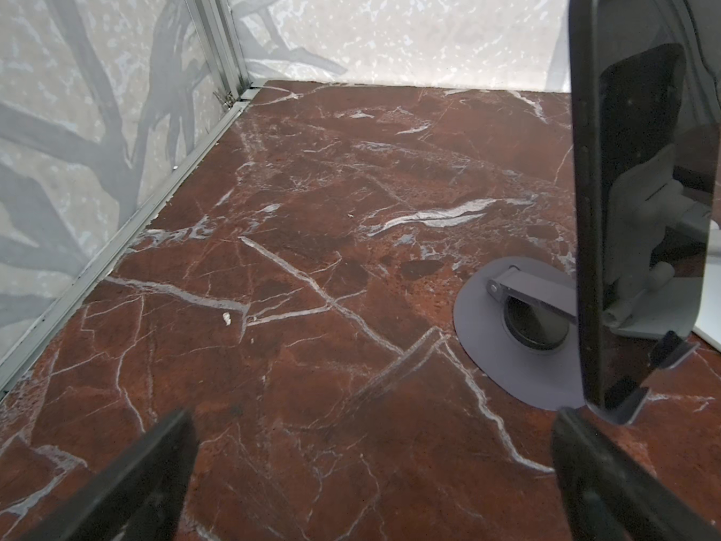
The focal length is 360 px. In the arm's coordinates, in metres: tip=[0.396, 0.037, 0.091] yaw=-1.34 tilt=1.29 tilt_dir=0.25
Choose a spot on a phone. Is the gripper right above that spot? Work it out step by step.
Phone: pixel (651, 155)
Going straight down, the gripper lands at: (383, 510)
Error right in the image ≈ 0.090 m
Error up in the image ≈ 0.061 m
Image right, in the arm's axes = (cos(yaw), sin(yaw)) = (cos(-1.34), sin(-1.34)) = (0.229, -0.973)
Image up, in the arm's axes = (-sin(yaw), cos(yaw)) = (0.973, 0.229)
Move = error right * image right + error up * image up = 0.090 * (0.229, -0.973) + 0.061 * (0.973, 0.229) = (0.080, -0.074) m
Goal = tip + move = (0.396, 0.037) + (0.080, -0.074) = (0.476, -0.037) m
Length of the move = sqrt(0.080^2 + (-0.074)^2) = 0.109 m
Lined up (within 0.02 m)? 0.109 >= 0.02, so no
